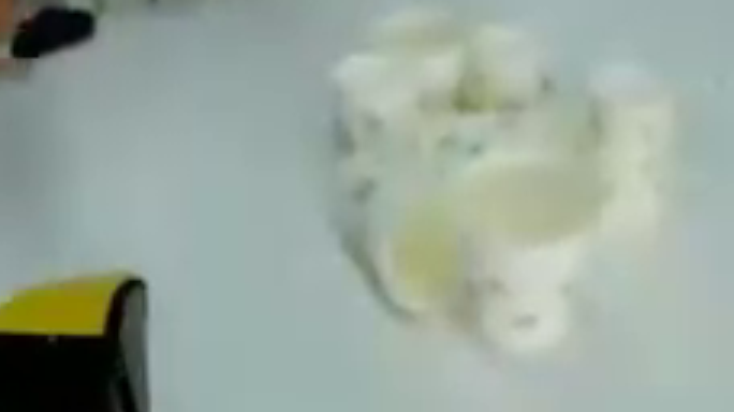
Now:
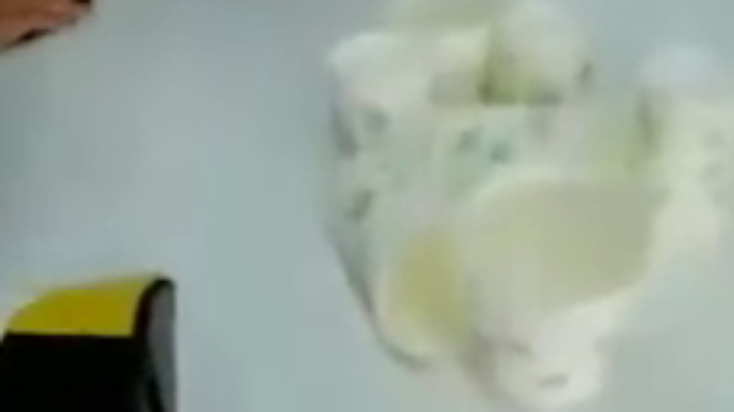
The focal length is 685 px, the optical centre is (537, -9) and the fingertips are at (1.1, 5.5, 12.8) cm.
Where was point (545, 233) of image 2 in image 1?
[517, 201]
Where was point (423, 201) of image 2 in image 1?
[416, 184]
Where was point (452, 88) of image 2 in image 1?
[434, 100]
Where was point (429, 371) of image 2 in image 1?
[421, 324]
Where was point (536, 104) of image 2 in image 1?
[503, 110]
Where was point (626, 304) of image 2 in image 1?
[583, 250]
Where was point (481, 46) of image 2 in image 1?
[456, 67]
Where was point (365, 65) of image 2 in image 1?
[362, 80]
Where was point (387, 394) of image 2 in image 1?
[387, 343]
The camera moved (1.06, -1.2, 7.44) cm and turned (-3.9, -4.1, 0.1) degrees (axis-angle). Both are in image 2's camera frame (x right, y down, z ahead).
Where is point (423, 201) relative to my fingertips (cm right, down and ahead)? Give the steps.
Same point in image 1: (416, 184)
Lens distortion: small
With the camera's turn undone = (416, 184) rotated by (3.9, 4.1, -0.1) degrees = (468, 133)
Shift in y = 133 - 201 = -68 px
Pixels from centre = 133 - (-9) = 142 px
Depth = (focal length * move down - pixels from centre * move ahead) / shift = (685 * (-1.2) - 142 * 7.44) / (-68) = (-822 - 1056.48) / (-68) = -1878.48 / (-68) = 27.6 cm
Right of the camera ≈ -4.8 cm
Down from the camera ≈ 8.8 cm
Offset = (right, down, depth) - fingertips = (-4.8, 8.8, 27.6) - (1.1, 5.5, 12.8) = (-5.9, 3.3, 14.8) cm
Would closing now pinch that exact spot? no
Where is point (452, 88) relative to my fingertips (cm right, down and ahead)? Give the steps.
Same point in image 1: (434, 100)
Lens distortion: small
With the camera's turn undone = (434, 100) rotated by (3.9, 4.1, -0.1) degrees = (484, 52)
Shift in y = 52 - 88 = -36 px
Pixels from centre = 52 - (-9) = 61 px
Depth = (focal length * move down - pixels from centre * move ahead) / shift = (685 * (-1.2) - 61 * 7.44) / (-36) = (-822 - 453.84) / (-36) = -1275.84 / (-36) = 35.4 cm
Right of the camera = (x - centre x) * depth / focal length = (452 - 537) * 35.4 / 685 = -4.4 cm
Down from the camera = (y - centre y) * depth / focal length = (88 - (-9)) * 35.4 / 685 = 5.0 cm
Offset = (right, down, depth) - fingertips = (-4.4, 5.0, 35.4) - (1.1, 5.5, 12.8) = (-5.5, -0.5, 22.6) cm
Would closing now pinch that exact spot? no
